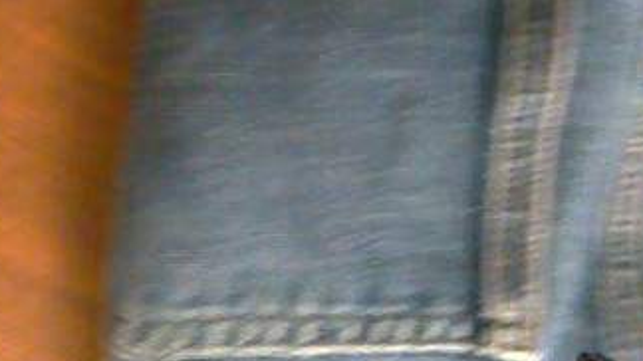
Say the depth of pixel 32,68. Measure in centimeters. 15.7
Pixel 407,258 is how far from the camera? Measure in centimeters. 16.0
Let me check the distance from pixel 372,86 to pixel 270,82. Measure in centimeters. 2.4
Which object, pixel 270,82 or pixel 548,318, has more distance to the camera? pixel 548,318
